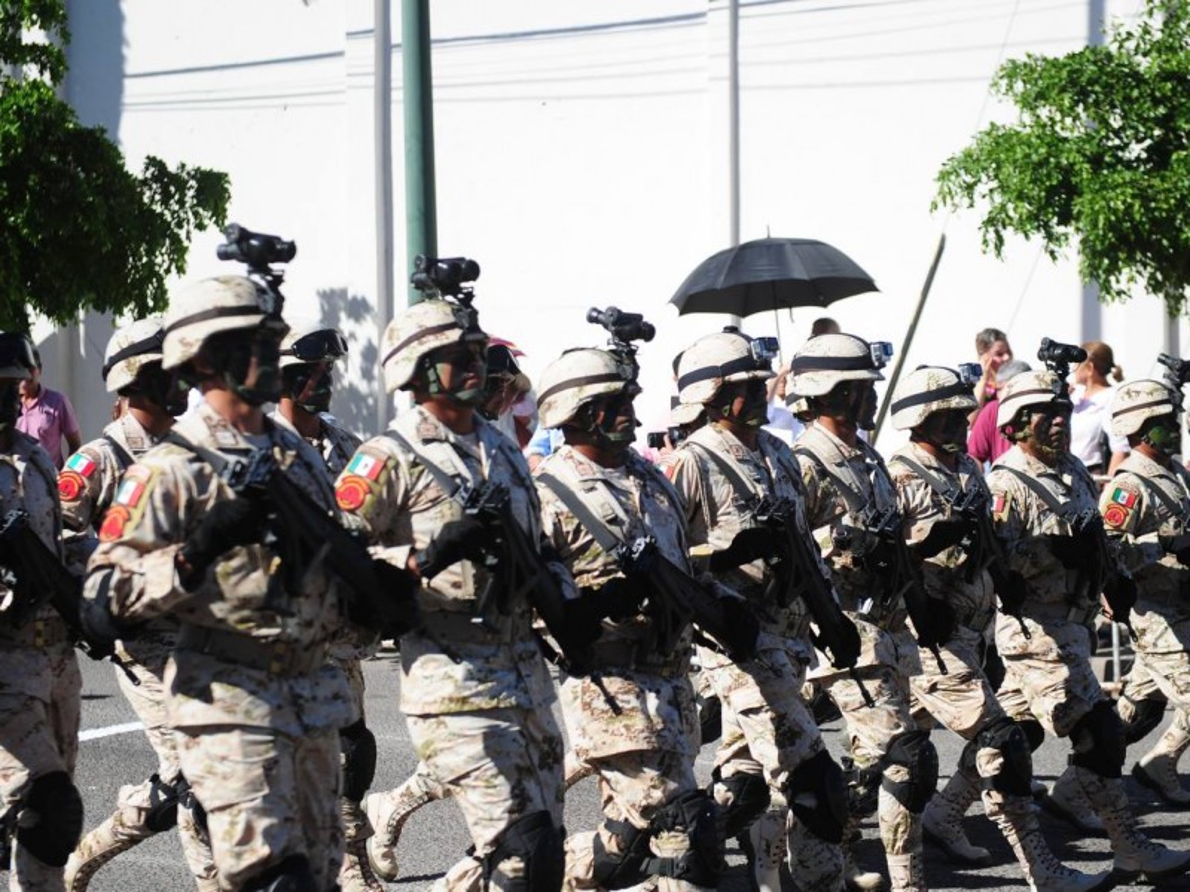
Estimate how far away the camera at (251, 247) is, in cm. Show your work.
Edges: (222, 231), (296, 254)
Actual size ~ 21.3 cm
Apparent size = sqrt((296 - 222)**2 + (254 - 231)**2) = 77 px
Focal length ~ 2010 px
Distance = focal length * actual size / apparent size = 2010 * 21.3 / 77 = 556.0 cm
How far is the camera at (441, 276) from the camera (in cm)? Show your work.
Edges: (410, 276), (479, 277)
Actual size ~ 21.8 cm
Apparent size = sqrt((479 - 410)**2 + (277 - 276)**2) = 69 px
Distance = focal length * actual size / apparent size = 2010 * 21.8 / 69 = 635.0 cm
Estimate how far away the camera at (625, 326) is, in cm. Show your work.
Edges: (586, 315), (655, 334)
Actual size ~ 25.3 cm
Apparent size = sqrt((655 - 586)**2 + (334 - 315)**2) = 72 px
Distance = focal length * actual size / apparent size = 2010 * 25.3 / 72 = 706.3 cm
